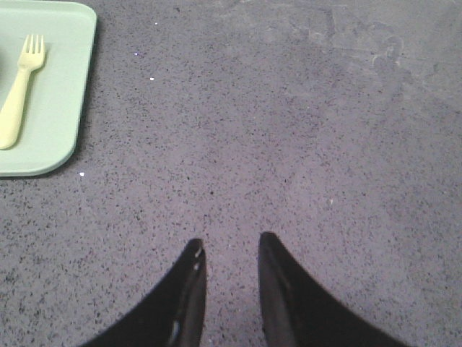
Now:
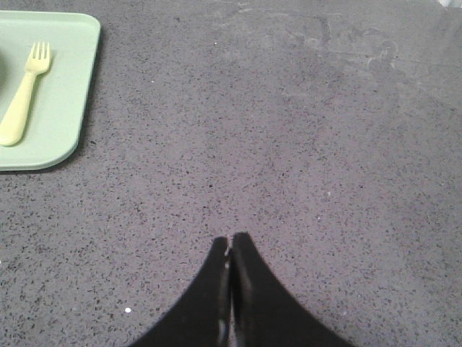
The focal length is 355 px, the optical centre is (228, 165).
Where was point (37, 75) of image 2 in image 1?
[32, 71]
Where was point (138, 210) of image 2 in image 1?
[138, 218]
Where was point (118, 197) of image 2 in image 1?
[118, 205]
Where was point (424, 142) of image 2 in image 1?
[428, 146]
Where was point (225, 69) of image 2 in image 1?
[227, 66]
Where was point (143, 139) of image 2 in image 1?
[142, 142]
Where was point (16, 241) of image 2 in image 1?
[13, 251]
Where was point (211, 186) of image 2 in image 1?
[212, 193]
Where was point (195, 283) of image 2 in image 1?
on the gripper
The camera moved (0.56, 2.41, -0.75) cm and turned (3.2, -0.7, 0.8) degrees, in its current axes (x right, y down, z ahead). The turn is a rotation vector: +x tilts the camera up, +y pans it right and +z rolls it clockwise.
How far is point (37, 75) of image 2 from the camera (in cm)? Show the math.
Match in image 1: (32, 71)
Lens distortion: small
With the camera's turn undone = (32, 71) rotated by (-3.2, 0.7, -0.8) degrees = (39, 95)
Shift in y = 95 - 75 = 20 px
Pixels from centre = 95 - 165 = -70 px
Depth = (focal length * move down - pixels from centre * move ahead) / shift = (355 * 2.41 - (-70) * (-0.75)) / 20 = (855.55 - 52.5) / 20 = 803.05 / 20 = 40.2 cm
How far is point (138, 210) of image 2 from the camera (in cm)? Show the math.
Match in image 1: (138, 218)
Lens distortion: small
With the camera's turn undone = (138, 218) rotated by (-3.2, 0.7, -0.8) degrees = (143, 240)
Shift in y = 240 - 210 = 30 px
Pixels from centre = 240 - 165 = 75 px
Depth = (focal length * move down - pixels from centre * move ahead) / shift = (355 * 2.41 - 75 * (-0.75)) / 30 = (855.55 - (-56.25)) / 30 = 911.8 / 30 = 30.4 cm
